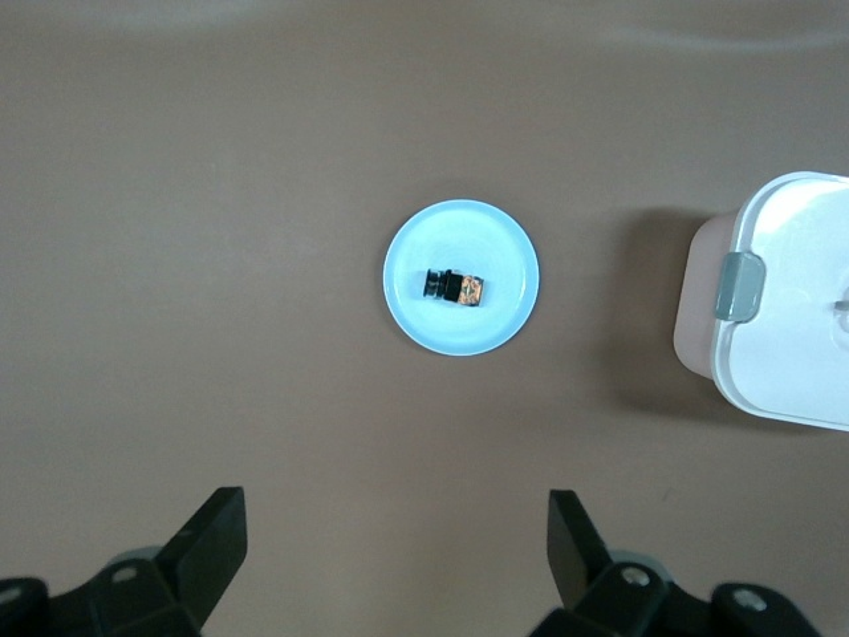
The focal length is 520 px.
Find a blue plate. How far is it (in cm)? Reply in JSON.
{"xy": [460, 235], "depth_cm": 62.5}
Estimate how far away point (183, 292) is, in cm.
62.9
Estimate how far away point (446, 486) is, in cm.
65.4
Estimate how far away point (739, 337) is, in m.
0.487
